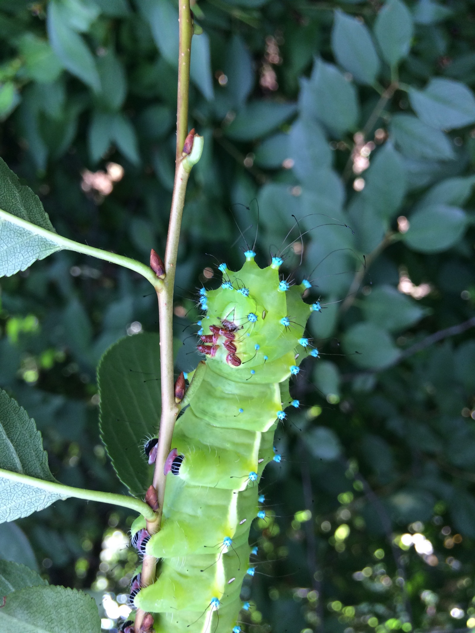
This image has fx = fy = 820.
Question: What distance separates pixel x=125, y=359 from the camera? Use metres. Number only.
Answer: 0.160

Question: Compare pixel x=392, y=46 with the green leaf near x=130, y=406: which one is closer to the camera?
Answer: green leaf near x=130, y=406

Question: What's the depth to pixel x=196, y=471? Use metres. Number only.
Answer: 0.150

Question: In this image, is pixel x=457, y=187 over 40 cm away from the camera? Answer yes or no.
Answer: no

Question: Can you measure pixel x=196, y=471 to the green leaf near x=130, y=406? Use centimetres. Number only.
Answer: 1.9

